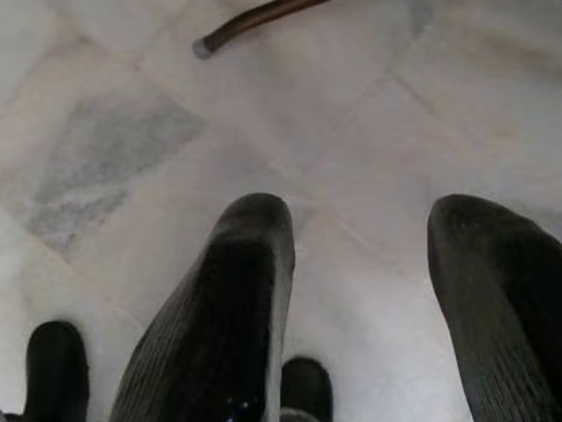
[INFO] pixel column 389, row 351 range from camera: 63.8 cm
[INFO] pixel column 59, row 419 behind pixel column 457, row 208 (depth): 51.7 cm
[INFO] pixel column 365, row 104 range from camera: 69.1 cm
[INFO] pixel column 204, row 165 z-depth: 70.3 cm
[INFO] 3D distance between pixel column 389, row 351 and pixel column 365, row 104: 30.1 cm
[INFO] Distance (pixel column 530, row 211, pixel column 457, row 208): 61.7 cm
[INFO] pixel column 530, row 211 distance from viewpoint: 64.8 cm
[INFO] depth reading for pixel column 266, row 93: 71.0 cm
